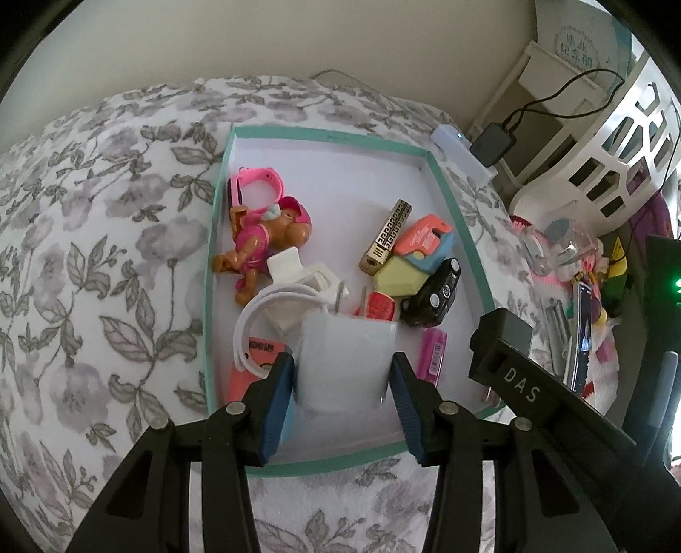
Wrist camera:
Question: Pushing the black plug rightward: does that bring it nearer the image centre?
1. no 2. yes
Answer: 1. no

Question: Would sliding the white charger block seen at 346,354 a little rightward in the image bring it nearer to the black plug?
1. no 2. yes
Answer: 2. yes

Question: If each object's y is its pixel distance from the top edge of the image, which is nearer zero, the white charger block seen at 346,354 or the black plug?
1. the black plug 2. the white charger block
Answer: 1. the black plug

Question: If this were one lens of a stereo pair, which would show the larger disparity between left and right images: the black plug or the white charger block seen at 346,354?
1. the black plug 2. the white charger block
Answer: 2. the white charger block

Question: To make 'the black plug is ___ the camera than the white charger block seen at 346,354' true, which would you put in the blank, closer to or farther from?
1. farther from 2. closer to
Answer: 1. farther from

